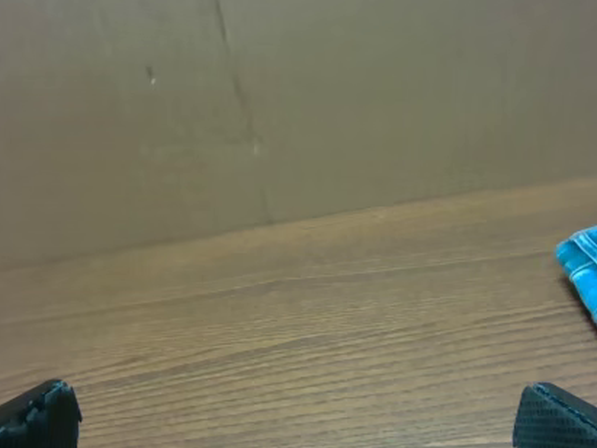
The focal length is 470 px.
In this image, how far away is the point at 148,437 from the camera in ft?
1.122

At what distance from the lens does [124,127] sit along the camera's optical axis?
597mm

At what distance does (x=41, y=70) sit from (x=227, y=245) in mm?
311

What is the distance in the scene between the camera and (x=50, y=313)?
1.803ft

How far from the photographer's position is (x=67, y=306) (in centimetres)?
55.6

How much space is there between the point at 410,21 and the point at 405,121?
112mm

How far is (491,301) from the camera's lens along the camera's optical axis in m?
0.404

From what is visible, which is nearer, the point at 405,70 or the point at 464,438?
the point at 464,438

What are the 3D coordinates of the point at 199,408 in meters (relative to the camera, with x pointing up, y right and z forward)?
(-0.142, -0.076, 0.360)

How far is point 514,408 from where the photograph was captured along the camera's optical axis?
0.302 m

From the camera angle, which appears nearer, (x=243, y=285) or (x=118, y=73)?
(x=243, y=285)

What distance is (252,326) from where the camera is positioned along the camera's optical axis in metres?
0.445

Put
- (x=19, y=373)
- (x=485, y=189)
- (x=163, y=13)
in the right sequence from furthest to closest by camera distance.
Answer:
1. (x=485, y=189)
2. (x=163, y=13)
3. (x=19, y=373)

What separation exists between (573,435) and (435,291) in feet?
1.208

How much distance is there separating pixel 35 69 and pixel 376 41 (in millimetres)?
410

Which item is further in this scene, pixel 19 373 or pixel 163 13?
pixel 163 13

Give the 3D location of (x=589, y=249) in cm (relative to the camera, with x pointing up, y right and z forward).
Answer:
(-2.1, 23.3, 37.7)

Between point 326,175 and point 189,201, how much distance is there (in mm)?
187

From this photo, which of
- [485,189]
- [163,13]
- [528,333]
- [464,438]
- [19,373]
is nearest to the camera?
[464,438]

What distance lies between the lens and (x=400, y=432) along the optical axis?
0.302 m

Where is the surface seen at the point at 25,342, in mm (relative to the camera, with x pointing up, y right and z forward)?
(-128, -295, 502)

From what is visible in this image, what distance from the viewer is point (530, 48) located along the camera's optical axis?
53.1cm

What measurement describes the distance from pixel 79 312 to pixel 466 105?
0.514 meters
